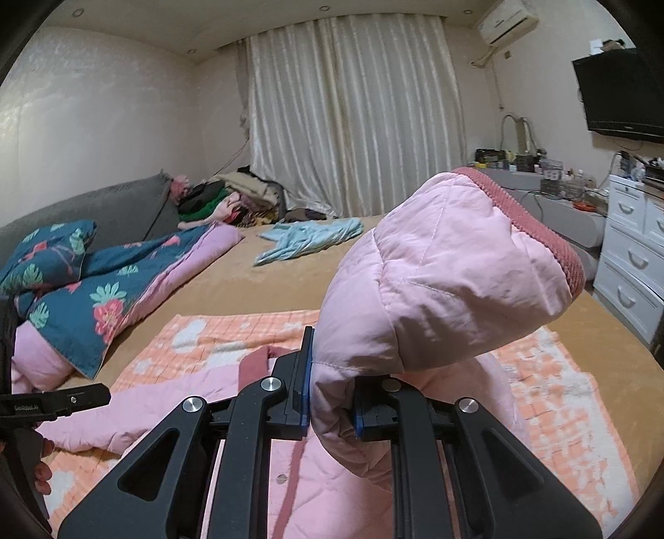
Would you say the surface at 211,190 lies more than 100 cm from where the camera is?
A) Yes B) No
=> A
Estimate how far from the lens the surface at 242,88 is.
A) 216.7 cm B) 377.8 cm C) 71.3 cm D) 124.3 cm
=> A
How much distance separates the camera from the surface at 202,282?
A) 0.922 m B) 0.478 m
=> A
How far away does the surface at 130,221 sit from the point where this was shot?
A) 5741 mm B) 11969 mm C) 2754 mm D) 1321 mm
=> D
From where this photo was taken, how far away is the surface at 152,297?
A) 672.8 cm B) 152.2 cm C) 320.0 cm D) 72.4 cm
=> D
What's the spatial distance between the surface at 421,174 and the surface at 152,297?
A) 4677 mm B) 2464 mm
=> B
